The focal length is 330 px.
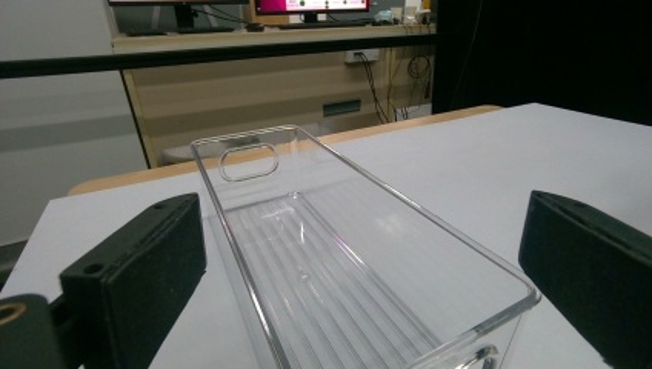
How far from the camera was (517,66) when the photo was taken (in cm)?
121.6

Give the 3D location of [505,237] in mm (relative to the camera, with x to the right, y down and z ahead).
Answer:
(147, 44, 274)

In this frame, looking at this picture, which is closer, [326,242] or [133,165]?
[326,242]

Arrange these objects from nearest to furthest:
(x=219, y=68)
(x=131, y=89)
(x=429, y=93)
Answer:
(x=131, y=89) → (x=219, y=68) → (x=429, y=93)

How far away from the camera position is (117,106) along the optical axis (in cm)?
120.2

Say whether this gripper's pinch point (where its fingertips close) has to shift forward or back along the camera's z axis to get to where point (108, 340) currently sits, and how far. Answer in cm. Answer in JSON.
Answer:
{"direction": "back", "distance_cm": 5.7}

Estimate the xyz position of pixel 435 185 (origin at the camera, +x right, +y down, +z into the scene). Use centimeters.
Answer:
(11.8, 0.1, 36.2)

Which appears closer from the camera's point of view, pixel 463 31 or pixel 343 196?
pixel 343 196

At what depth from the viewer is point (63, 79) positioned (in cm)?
110.4

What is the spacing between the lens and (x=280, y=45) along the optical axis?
108.7cm

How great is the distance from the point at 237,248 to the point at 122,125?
52.07 inches

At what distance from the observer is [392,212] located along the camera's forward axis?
20.4 cm

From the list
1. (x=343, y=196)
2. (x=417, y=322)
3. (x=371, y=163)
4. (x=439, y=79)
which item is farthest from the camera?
(x=439, y=79)

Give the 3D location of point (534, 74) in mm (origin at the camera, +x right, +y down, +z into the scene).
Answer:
(730, -387, 1165)

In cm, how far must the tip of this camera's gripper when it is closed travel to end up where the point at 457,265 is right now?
8.1

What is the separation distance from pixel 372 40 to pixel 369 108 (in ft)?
1.64

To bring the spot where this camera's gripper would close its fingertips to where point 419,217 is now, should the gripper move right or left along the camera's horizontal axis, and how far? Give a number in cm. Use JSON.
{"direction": "right", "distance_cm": 4.0}

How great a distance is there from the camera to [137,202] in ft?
1.14

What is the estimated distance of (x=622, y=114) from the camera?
3.098ft

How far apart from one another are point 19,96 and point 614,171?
4.968ft

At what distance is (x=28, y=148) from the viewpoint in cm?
112.3

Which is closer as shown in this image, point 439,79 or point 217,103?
point 217,103

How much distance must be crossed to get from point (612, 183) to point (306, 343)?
1.201 feet

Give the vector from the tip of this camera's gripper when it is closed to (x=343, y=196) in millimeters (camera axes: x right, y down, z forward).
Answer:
(3, 2, 151)

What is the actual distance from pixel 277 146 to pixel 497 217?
0.704ft

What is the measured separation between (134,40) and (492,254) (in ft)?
4.52

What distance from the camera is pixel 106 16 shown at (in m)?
1.13
